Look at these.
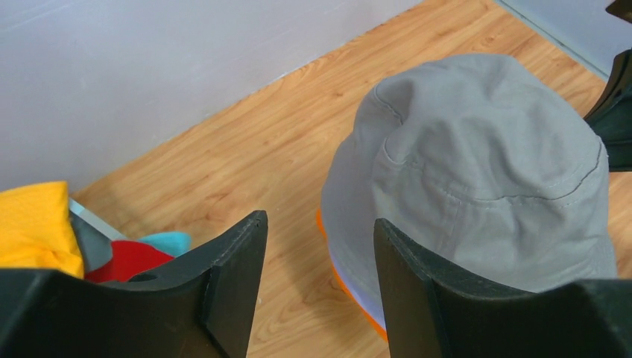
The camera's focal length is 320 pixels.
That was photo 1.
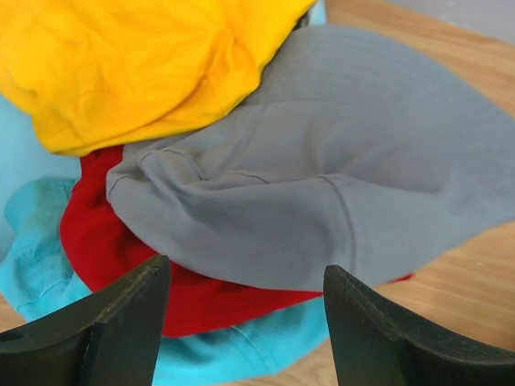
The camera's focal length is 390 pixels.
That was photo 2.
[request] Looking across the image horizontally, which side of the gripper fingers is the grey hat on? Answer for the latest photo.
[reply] Right.
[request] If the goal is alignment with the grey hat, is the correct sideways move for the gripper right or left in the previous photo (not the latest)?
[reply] Right.
